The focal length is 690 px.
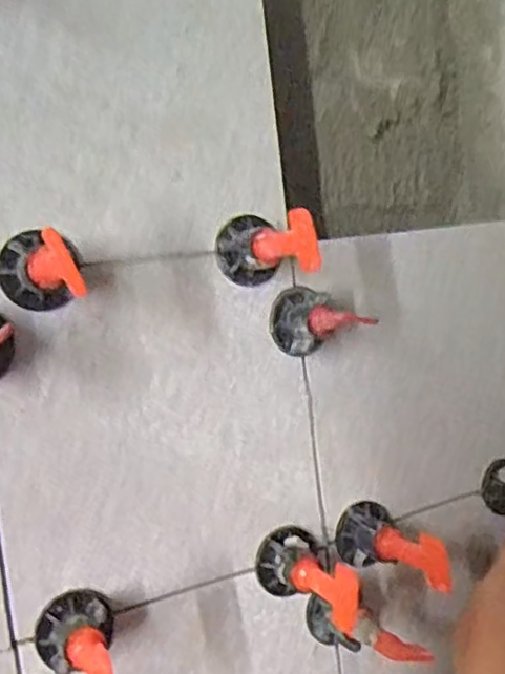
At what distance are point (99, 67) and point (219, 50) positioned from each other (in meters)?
0.058

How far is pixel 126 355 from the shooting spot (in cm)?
29.6

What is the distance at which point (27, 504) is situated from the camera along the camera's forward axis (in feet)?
0.914

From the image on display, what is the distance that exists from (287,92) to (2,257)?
18.0cm

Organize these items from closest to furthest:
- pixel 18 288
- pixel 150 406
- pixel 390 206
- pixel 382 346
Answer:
pixel 18 288 < pixel 150 406 < pixel 382 346 < pixel 390 206

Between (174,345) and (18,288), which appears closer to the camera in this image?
(18,288)

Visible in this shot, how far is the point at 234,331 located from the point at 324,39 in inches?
7.04

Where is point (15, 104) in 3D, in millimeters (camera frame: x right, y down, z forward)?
(-95, -93, 273)

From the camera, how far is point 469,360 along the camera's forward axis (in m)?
0.395

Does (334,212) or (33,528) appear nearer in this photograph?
(33,528)

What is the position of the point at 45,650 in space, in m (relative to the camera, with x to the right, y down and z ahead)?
(-0.085, 0.128, 0.283)

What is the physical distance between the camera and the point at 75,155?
28.4 cm

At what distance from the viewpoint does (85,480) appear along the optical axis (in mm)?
289

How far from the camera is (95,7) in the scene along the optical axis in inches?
11.33

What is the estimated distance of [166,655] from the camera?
0.309m

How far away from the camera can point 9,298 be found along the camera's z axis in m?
0.274

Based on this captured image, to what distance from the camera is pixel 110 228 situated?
293mm

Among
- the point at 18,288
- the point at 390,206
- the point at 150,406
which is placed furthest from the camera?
the point at 390,206

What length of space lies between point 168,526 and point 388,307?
0.159m

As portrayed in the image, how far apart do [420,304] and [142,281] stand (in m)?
0.158

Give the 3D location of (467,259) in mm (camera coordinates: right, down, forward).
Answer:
(120, -43, 393)

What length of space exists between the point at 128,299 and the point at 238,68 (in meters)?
0.120

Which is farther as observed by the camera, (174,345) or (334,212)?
(334,212)
